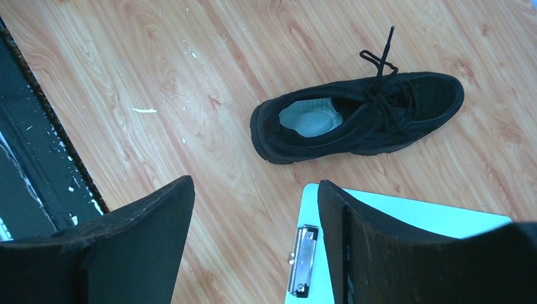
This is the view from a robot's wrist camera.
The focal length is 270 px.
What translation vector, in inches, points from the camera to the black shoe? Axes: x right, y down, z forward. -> (4.2, -1.4, 11.6)
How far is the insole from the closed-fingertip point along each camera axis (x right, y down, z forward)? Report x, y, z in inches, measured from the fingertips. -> (2.6, -2.4, 7.8)
